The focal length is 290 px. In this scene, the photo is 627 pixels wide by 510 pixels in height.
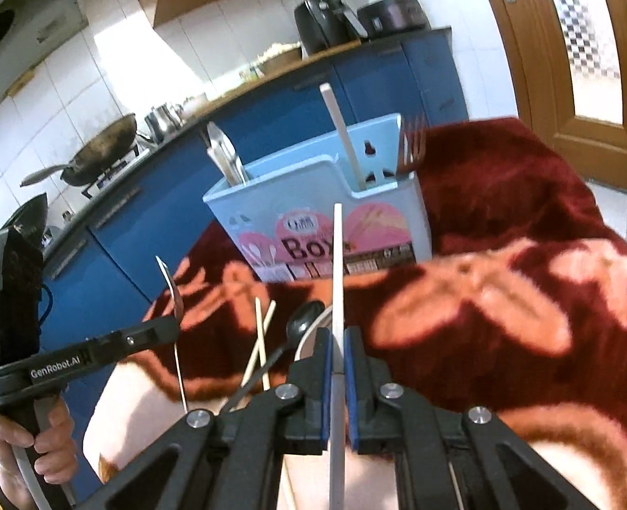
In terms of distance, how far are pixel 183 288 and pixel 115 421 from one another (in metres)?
0.212

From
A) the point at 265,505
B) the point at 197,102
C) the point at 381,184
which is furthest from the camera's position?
the point at 197,102

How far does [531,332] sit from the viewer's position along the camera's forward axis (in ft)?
0.442

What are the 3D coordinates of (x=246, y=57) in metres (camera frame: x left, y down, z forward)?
(0.316, -0.888, 1.052)

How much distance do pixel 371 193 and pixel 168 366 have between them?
10.56 inches

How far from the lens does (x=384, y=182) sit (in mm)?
254

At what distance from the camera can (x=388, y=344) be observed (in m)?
0.182

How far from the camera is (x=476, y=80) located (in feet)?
3.469

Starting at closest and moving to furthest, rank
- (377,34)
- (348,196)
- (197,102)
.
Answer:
1. (348,196)
2. (197,102)
3. (377,34)

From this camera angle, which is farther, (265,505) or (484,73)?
(484,73)

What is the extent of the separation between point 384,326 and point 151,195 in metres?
0.659

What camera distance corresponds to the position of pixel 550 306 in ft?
0.451

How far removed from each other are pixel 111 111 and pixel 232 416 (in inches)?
49.88

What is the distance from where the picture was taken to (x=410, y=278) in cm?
21.7

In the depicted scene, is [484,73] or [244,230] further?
[484,73]

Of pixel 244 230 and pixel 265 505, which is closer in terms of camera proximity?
pixel 265 505

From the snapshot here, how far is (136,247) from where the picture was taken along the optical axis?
0.640 metres

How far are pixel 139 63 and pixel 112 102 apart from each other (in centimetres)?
19.2

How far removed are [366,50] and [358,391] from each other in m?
1.064

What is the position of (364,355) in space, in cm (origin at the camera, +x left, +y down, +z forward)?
(-1.8, 3.6, 9.6)

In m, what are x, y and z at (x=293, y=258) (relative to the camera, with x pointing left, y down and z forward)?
(0.018, 0.003, 0.267)

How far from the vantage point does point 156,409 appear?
22.7 centimetres

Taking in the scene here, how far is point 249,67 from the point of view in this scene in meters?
1.063
